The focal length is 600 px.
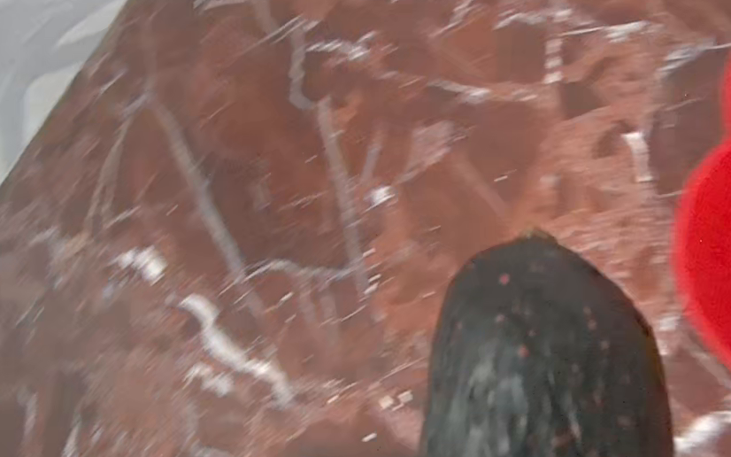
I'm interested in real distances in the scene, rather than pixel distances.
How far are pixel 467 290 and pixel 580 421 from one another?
0.023 metres

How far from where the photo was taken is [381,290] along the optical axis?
1.145ft

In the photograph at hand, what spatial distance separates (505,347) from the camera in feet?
0.243

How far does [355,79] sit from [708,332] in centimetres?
28.4

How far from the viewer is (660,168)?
27.0 centimetres

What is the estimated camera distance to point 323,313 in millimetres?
369

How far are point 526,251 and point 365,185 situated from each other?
0.974ft

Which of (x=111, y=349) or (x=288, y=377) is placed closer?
(x=288, y=377)

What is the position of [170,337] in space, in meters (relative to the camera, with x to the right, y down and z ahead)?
(-0.113, 0.061, 0.435)

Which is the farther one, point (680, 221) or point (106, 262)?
point (106, 262)

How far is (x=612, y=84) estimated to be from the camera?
11.72 inches

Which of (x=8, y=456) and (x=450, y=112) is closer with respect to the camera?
(x=450, y=112)

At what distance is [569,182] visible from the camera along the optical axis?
0.298 meters

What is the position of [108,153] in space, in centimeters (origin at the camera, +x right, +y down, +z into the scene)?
(-19.1, -6.0, 54.3)

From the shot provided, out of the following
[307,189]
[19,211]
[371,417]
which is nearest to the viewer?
[371,417]

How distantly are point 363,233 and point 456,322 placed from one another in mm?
287

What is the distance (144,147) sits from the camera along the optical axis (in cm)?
51.9

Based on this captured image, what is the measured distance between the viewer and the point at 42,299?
526 mm

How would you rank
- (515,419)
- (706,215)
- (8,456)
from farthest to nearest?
(8,456)
(706,215)
(515,419)

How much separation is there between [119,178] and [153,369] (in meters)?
0.158

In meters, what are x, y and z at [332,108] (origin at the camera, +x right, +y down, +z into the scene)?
(-0.019, -0.076, 0.417)

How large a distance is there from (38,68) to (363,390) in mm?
514

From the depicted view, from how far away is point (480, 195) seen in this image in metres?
0.328
